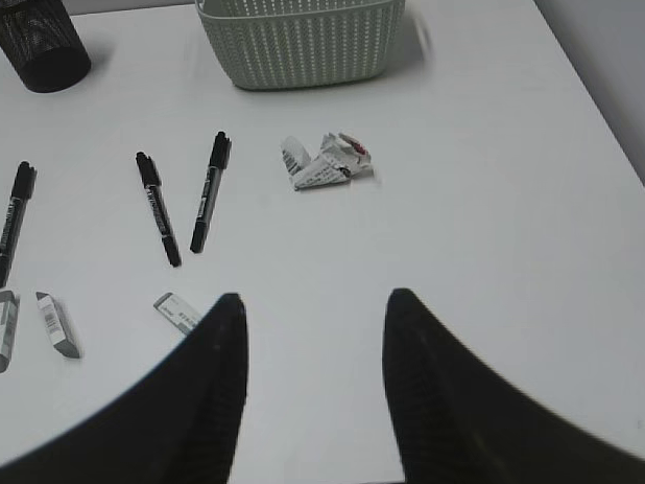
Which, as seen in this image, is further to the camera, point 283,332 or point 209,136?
point 209,136

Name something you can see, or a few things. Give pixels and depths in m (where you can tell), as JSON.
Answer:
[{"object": "black mesh pen holder", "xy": [33, 35]}, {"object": "waste paper", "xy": [326, 162], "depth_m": 0.436}, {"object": "green basket", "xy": [300, 35], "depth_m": 0.466}]

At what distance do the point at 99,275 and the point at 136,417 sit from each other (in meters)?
0.37

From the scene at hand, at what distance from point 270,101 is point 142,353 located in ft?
0.92

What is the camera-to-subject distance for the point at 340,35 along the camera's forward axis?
47.0 cm

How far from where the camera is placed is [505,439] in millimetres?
66

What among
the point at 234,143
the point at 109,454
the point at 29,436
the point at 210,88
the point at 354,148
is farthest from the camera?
the point at 210,88

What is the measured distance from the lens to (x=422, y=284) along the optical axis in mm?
379

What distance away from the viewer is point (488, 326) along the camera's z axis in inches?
13.99

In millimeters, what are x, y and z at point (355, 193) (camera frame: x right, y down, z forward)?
(28, -41, 436)

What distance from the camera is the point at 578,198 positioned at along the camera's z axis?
1.356 ft

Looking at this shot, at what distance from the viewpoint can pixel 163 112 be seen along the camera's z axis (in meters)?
0.52

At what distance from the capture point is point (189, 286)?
39.5 cm

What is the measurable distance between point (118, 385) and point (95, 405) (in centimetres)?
1.8

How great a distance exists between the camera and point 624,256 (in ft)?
1.24

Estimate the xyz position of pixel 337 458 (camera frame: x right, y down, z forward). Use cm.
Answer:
(0.9, 13.0, 31.5)

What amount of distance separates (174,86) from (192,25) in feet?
0.38

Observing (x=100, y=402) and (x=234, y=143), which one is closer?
(x=100, y=402)
